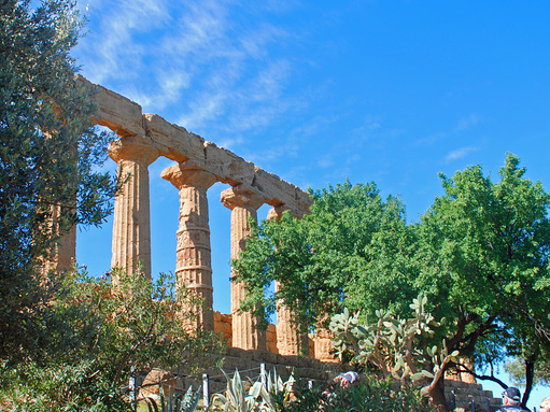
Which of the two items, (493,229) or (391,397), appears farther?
(493,229)

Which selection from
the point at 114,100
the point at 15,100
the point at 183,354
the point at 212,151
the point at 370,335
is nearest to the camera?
the point at 15,100

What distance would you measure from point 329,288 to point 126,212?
6.62 metres

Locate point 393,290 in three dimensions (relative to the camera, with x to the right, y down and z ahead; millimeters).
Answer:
(3063, 2206, 17923)

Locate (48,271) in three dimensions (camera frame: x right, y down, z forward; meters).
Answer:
(-2.50, 0.73, 7.35)

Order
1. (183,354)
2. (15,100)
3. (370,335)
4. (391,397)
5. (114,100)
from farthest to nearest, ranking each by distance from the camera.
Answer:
1. (114,100)
2. (370,335)
3. (183,354)
4. (391,397)
5. (15,100)

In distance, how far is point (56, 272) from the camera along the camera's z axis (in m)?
7.56

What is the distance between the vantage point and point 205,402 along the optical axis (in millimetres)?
13416

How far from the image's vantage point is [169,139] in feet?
70.9

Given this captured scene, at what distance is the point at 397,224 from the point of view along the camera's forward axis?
2018 cm

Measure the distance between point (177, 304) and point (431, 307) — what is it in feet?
27.8

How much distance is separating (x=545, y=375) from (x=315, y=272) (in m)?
22.8

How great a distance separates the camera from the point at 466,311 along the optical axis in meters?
19.6

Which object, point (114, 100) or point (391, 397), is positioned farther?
point (114, 100)

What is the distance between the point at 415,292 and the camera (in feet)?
59.2

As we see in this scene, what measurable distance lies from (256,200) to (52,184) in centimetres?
1856

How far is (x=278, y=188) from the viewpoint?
27159mm

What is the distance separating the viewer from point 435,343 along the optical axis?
18712 mm

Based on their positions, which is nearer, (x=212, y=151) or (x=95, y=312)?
(x=95, y=312)

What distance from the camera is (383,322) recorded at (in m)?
13.2

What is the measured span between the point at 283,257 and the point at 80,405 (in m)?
13.7

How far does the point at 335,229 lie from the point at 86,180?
13712mm

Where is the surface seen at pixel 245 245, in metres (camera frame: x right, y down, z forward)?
(-1.04, 1.41, 23.96)
